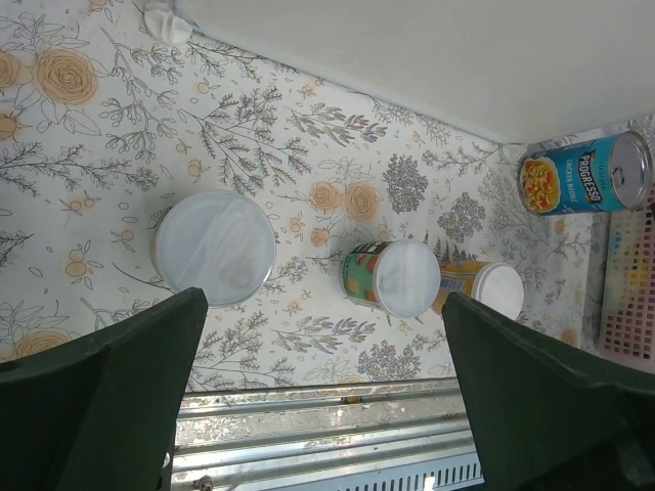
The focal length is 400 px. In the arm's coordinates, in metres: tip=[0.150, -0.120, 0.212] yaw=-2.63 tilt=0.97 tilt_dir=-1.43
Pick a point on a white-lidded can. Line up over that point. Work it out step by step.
White-lidded can: at (215, 240)
Where the gripper would land: (236, 279)
Offset right in the picture ≈ -0.014 m
Offset up in the picture ≈ 0.025 m
Picture right, in the arm's axes = (cos(yaw), sin(yaw)) = (cos(-2.63), sin(-2.63)) = (-0.872, -0.490)
Picture up, in the arm's axes = (-sin(yaw), cos(yaw)) = (0.490, -0.872)
Move = offset right × picture right + offset up × picture up = -0.014 × (-0.872, -0.490) + 0.025 × (0.490, -0.872) = (0.024, -0.015) m
Goal = tip + move = (0.150, -0.120) + (0.024, -0.015) = (0.174, -0.135) m
Length of the move = √(0.024² + (-0.015)²) = 0.028 m
Lined up already (within 0.02 m)? 0.028 ≥ 0.02, so no
